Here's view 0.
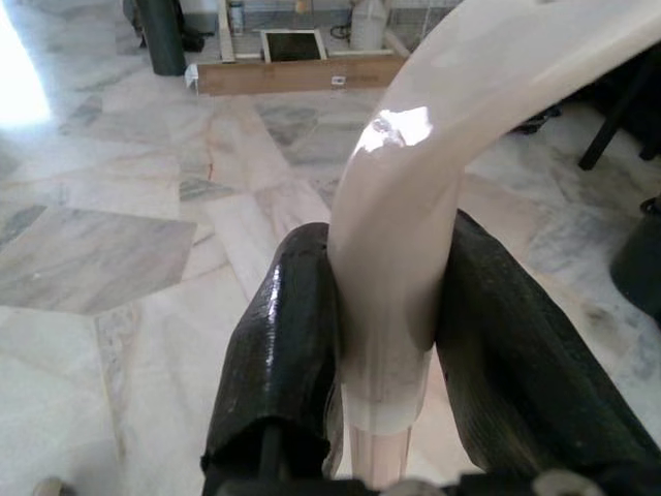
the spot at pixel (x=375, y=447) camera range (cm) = 11
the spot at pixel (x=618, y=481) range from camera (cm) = 9
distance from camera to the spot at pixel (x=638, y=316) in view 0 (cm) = 100
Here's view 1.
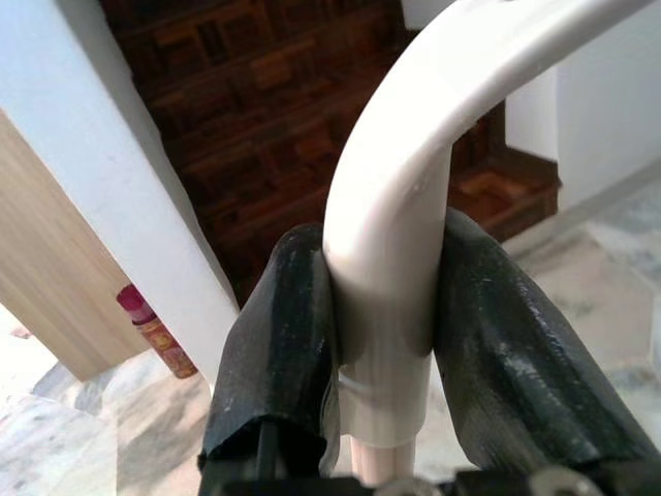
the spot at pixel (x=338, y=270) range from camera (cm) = 7
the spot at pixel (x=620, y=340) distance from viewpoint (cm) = 89
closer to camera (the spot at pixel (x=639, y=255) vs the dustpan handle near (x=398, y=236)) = dustpan handle near (x=398, y=236)
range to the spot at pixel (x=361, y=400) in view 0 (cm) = 10
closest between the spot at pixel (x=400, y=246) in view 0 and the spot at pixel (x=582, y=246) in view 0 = spot at pixel (x=400, y=246) in view 0
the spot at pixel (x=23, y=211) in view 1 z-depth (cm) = 107
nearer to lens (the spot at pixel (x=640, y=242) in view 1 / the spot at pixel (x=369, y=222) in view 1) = spot at pixel (x=369, y=222) in view 1
